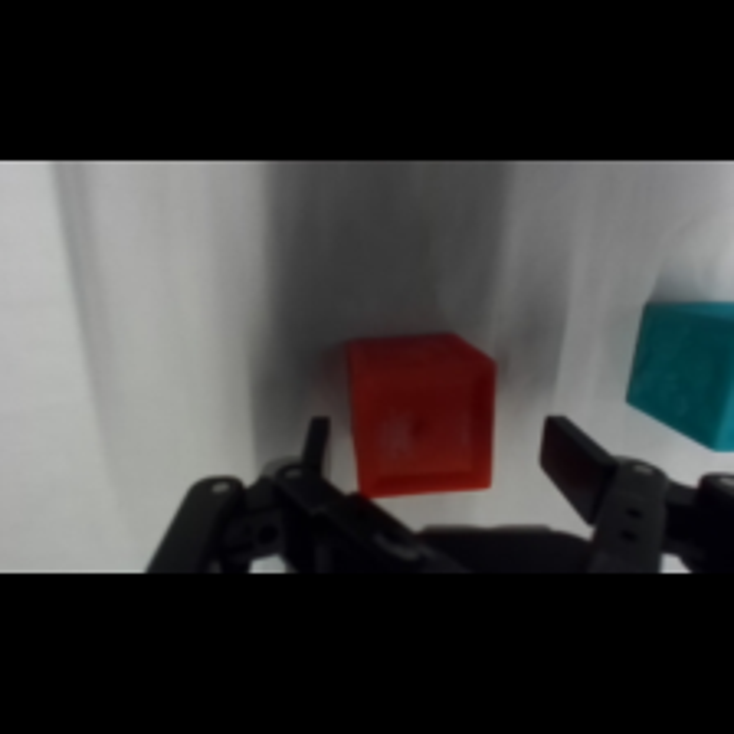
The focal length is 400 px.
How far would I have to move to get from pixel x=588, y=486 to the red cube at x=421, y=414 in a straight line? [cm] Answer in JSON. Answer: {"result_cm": 6.1}
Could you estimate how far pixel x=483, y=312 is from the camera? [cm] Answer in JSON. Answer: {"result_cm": 19.7}
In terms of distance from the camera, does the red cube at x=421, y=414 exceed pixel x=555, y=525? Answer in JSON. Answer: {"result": false}
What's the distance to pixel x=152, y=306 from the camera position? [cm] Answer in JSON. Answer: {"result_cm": 18.4}
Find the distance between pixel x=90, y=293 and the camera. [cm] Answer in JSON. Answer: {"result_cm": 18.0}
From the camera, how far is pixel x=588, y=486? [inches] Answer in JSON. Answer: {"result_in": 4.8}
